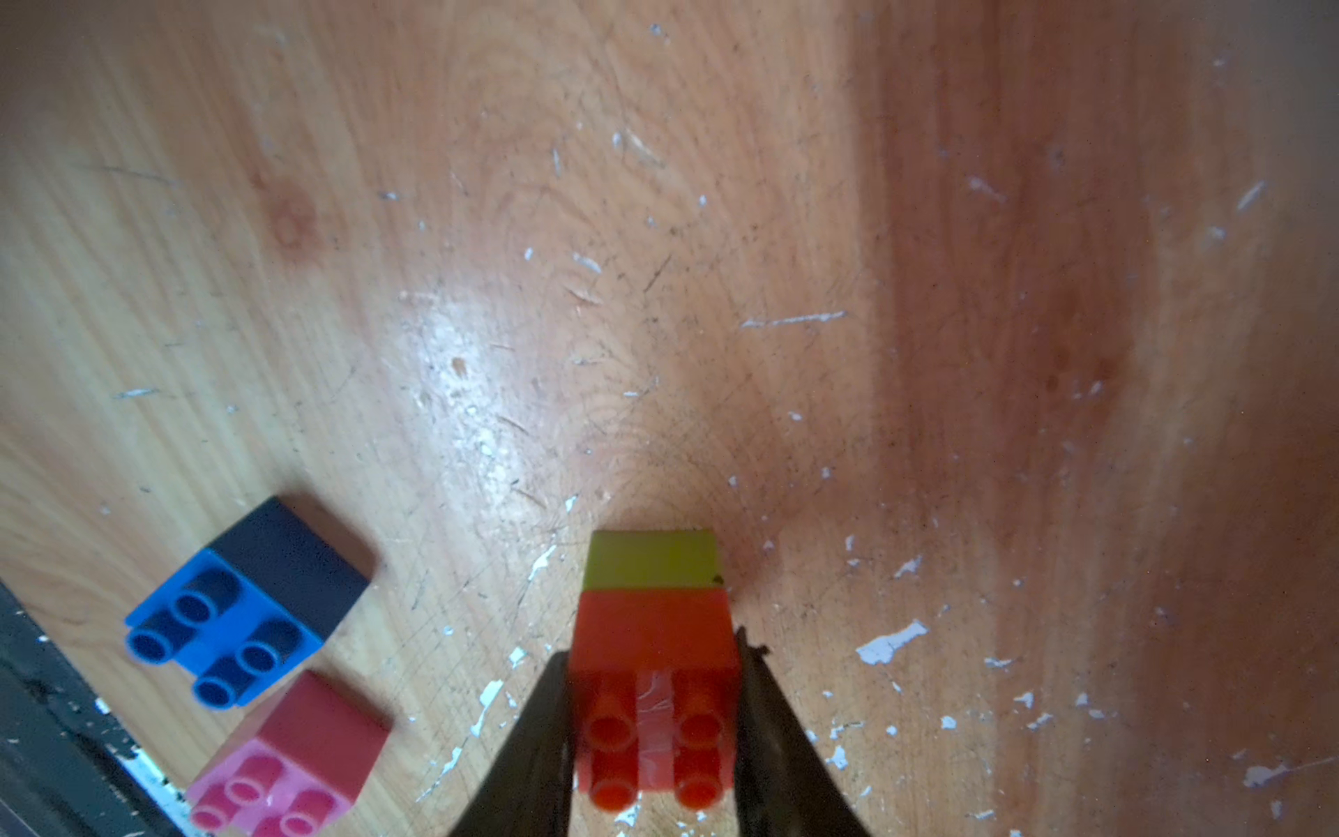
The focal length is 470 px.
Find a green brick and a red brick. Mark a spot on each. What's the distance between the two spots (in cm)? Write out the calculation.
Green brick: at (650, 559), depth ~ 10.8 cm
Red brick: at (653, 636), depth ~ 8.7 cm
Offset across the image ~ 0.7 cm
Depth offset = 10.8 - 8.7 = 2.1 cm
Straight-line distance = sqrt(offset across the image**2 + depth offset**2) = sqrt(0.7**2 + 2.1**2) = 2.2 cm
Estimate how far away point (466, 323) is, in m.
0.101
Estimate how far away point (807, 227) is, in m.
0.095
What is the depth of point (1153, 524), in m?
0.119
